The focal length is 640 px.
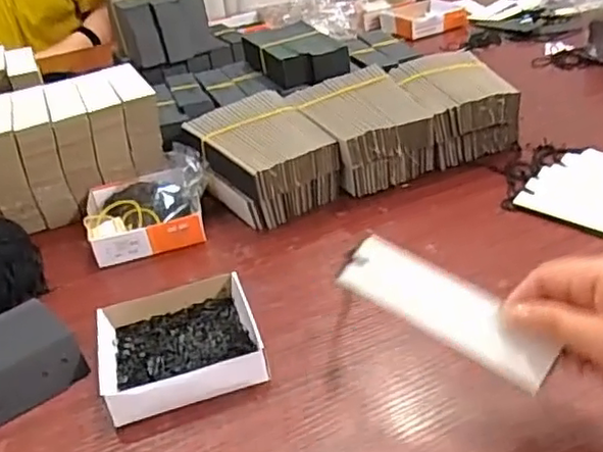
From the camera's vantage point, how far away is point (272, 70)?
705mm

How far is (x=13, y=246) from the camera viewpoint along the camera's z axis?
0.555 meters

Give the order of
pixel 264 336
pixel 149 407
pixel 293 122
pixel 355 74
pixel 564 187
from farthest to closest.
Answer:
pixel 355 74 > pixel 293 122 > pixel 564 187 > pixel 264 336 > pixel 149 407

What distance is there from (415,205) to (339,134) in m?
0.097

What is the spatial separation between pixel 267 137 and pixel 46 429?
308mm

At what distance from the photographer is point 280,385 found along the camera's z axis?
16.37 inches

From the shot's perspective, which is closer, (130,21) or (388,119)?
(388,119)

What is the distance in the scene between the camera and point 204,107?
0.689 m

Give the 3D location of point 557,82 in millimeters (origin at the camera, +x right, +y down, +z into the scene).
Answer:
(320, -179, 792)

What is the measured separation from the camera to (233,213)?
0.628 m

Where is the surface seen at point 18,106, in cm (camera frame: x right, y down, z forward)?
(-28.1, -11.9, 65.4)

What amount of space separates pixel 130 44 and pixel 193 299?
1.549 ft

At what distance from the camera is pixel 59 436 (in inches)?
16.15

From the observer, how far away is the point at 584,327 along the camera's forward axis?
0.303 m

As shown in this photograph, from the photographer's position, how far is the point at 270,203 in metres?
0.580

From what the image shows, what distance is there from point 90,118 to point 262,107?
0.165 metres

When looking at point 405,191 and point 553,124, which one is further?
point 553,124

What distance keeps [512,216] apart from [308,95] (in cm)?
24.1

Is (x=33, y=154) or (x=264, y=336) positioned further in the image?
(x=33, y=154)

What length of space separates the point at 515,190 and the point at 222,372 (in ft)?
1.073

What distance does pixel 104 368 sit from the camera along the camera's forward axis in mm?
427

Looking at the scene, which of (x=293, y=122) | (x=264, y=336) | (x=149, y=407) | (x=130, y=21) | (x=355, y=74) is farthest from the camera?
(x=130, y=21)

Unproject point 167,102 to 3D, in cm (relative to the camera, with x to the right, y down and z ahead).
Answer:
(-14.4, -13.3, 70.2)
